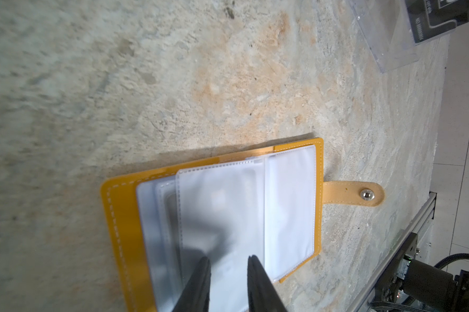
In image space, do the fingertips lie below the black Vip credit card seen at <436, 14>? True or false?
true
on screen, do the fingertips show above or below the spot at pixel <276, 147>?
below
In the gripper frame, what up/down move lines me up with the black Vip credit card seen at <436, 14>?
up 0.132 metres
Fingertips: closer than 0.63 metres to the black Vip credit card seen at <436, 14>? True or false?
true
